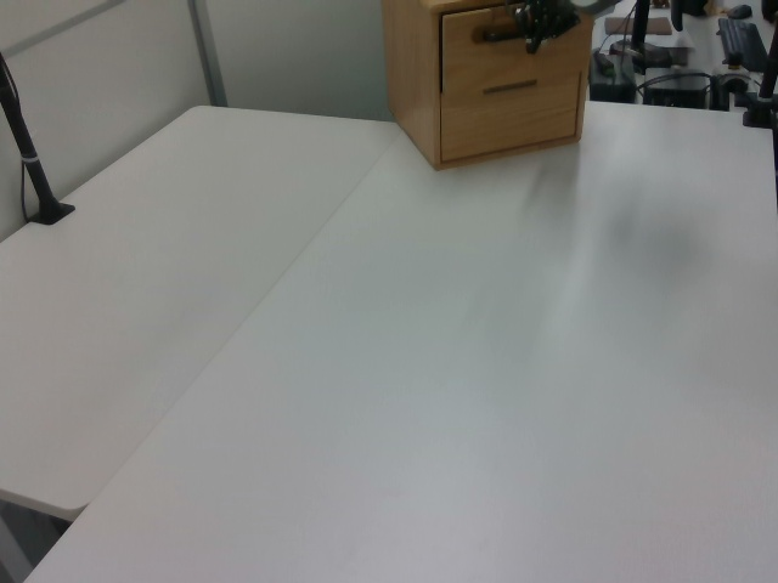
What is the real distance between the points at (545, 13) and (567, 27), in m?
0.068
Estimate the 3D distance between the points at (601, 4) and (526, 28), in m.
0.269
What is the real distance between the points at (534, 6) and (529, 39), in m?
0.087
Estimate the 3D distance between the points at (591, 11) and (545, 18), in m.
0.217
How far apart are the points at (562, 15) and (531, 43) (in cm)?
8.1
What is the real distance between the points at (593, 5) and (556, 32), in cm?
27.4
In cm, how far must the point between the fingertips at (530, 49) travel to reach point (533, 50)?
0.9
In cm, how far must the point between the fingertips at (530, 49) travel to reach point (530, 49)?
1.6
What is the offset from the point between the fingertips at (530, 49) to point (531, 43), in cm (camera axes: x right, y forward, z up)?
-0.3, -2.6, 0.3
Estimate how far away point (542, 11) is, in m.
1.322
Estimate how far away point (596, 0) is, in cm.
109.7
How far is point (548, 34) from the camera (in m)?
1.378
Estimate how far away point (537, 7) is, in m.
1.313
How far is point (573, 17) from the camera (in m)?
1.355
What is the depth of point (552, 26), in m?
1.352
